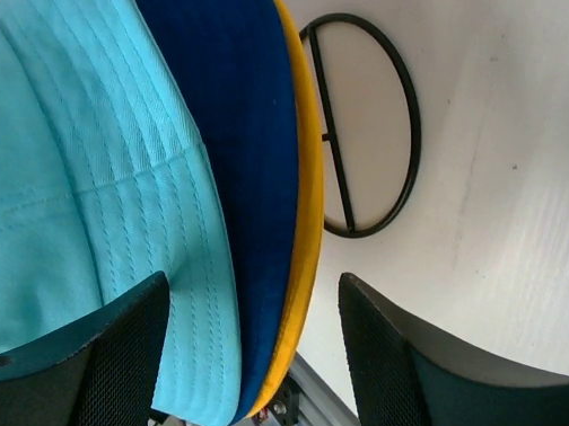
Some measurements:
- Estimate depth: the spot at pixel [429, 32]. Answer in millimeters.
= 224
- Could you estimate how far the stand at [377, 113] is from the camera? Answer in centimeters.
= 26.6
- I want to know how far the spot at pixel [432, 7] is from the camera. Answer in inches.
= 8.7
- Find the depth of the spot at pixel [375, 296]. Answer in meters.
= 0.121
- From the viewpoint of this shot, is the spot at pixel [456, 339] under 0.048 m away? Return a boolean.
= false
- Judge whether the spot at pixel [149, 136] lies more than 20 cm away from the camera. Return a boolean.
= false
